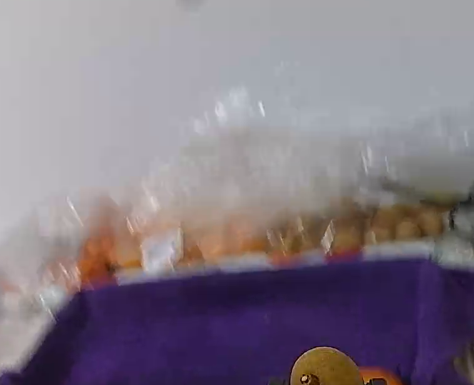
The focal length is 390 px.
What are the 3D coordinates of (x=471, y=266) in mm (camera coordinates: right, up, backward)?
(157, -44, -221)

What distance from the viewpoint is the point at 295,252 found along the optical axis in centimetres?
33.2

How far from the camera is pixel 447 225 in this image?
289 mm

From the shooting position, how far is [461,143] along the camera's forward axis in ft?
0.831

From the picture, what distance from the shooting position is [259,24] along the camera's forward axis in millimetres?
379

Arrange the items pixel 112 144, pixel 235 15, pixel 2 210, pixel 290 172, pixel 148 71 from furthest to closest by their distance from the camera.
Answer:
pixel 2 210
pixel 112 144
pixel 148 71
pixel 235 15
pixel 290 172

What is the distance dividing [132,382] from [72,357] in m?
0.090

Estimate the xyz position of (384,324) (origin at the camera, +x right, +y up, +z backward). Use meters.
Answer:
(0.095, -0.084, -0.223)

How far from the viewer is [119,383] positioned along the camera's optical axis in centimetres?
26.2

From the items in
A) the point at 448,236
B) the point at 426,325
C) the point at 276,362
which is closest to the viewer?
the point at 426,325

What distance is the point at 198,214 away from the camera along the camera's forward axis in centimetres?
39.4

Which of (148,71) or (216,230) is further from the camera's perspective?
(148,71)

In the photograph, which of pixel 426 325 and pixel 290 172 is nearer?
pixel 426 325

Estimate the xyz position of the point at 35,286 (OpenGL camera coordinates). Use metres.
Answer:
(-0.257, -0.097, -0.425)

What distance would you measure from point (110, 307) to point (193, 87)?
246 millimetres

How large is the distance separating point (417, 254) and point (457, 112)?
0.364 feet

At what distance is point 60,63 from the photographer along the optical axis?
1.513 ft

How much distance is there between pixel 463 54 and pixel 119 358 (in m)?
0.428

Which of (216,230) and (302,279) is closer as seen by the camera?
(302,279)

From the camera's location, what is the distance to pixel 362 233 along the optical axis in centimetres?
31.9

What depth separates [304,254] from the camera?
32.4 centimetres

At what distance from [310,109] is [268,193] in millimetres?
96

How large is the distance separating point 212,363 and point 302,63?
0.967ft
